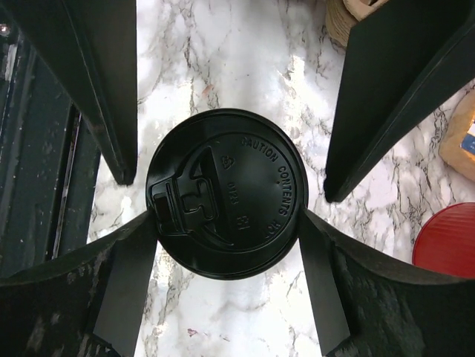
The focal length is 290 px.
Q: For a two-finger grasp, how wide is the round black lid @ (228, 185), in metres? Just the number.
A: 0.075
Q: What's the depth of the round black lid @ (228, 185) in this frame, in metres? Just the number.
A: 0.141
